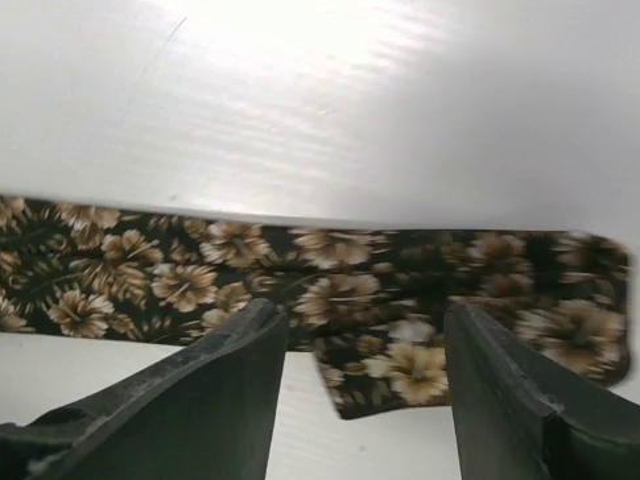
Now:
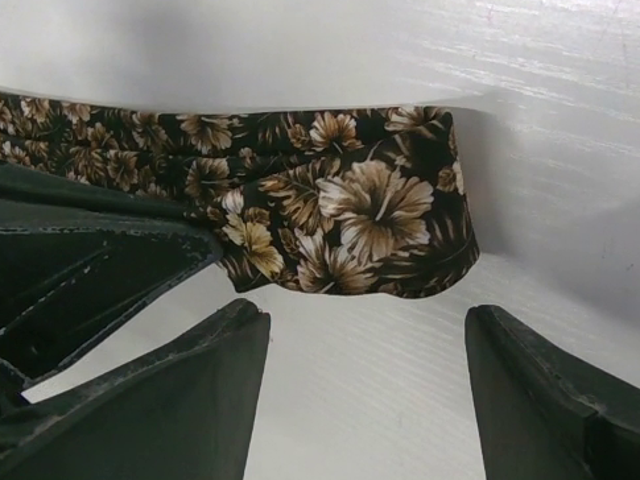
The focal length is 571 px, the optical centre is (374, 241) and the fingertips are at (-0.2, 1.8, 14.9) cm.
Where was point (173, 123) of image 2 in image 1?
[282, 236]
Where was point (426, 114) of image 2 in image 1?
[598, 243]
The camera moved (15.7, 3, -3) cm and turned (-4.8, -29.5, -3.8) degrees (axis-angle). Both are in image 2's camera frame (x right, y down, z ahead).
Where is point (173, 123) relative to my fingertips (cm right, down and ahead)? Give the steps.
Match in image 1: (282, 236)
Lens distortion: small
Corrected for the turn = (282, 236) rotated by (4.8, 29.5, 3.8) degrees = (588, 189)
Disparity in x = 588 - 173 = 415 px
Pixels from centre = 588 - 374 = 214 px
Depth = (focal length × move right - pixels from centre × move ahead) / disparity = (571 × 15.7 - 214 × (-3)) / 415 = (8964.7 - (-642)) / 415 = 9606.7 / 415 = 23.1 cm
Right of the camera = (x - centre x) × depth / focal length = (173 - 374) × 23.1 / 571 = -8.1 cm
Down from the camera = (y - centre y) × depth / focal length = (123 - 241) × 23.1 / 571 = -4.8 cm
From the fingertips = (right, down, depth) - fingertips = (-8.1, -4.8, 23.1) - (-0.2, 1.8, 14.9) = (-7.9, -6.6, 8.2) cm
Would the fingertips close on that exact spot? no
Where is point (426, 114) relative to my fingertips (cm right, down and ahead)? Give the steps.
Match in image 1: (598, 243)
Lens distortion: small
Corrected for the turn = (598, 243) rotated by (4.8, 29.5, 3.8) degrees = (1079, 218)
Disparity in x = 1079 - 426 = 653 px
Pixels from centre = 1079 - 374 = 705 px
Depth = (focal length × move right - pixels from centre × move ahead) / disparity = (571 × 15.7 - 705 × (-3)) / 653 = (8964.7 - (-2115)) / 653 = 11079.7 / 653 = 17.0 cm
Right of the camera = (x - centre x) × depth / focal length = (426 - 374) × 17.0 / 571 = 1.5 cm
Down from the camera = (y - centre y) × depth / focal length = (114 - 241) × 17.0 / 571 = -3.8 cm
From the fingertips = (right, down, depth) - fingertips = (1.5, -3.8, 17.0) - (-0.2, 1.8, 14.9) = (1.7, -5.6, 2.1) cm
Would the fingertips close on that exact spot? no
